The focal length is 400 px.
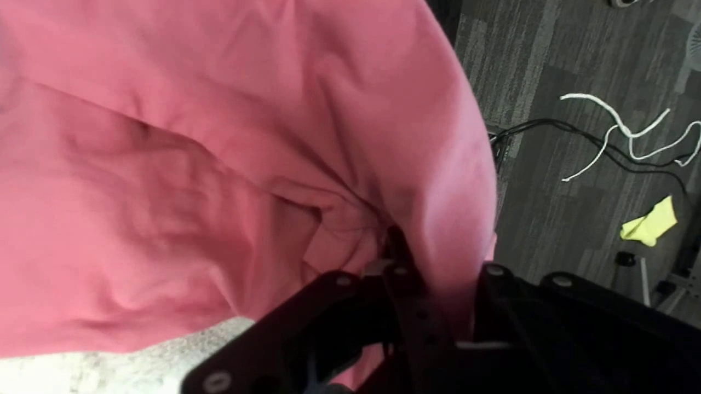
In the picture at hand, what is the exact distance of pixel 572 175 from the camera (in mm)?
1680

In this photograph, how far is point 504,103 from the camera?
144.8 centimetres

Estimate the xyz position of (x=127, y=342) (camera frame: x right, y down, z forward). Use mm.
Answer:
(-102, 66, 184)

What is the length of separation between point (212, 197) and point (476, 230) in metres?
0.116

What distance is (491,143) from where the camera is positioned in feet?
4.871

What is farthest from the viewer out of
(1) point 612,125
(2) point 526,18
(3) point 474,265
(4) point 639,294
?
(4) point 639,294

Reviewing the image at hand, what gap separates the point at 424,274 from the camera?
5.25 inches

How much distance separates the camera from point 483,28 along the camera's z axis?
133.3 cm

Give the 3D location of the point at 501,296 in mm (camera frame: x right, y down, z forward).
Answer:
(42, 27, 112)

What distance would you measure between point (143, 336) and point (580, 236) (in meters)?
1.977

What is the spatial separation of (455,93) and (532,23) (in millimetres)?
1506

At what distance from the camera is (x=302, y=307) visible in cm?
10.7

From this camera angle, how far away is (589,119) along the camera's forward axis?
162.2 centimetres

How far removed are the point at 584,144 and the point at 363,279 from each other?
71.43 inches

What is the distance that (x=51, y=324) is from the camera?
0.177 meters

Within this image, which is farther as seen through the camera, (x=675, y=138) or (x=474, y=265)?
(x=675, y=138)

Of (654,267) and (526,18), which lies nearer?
(526,18)
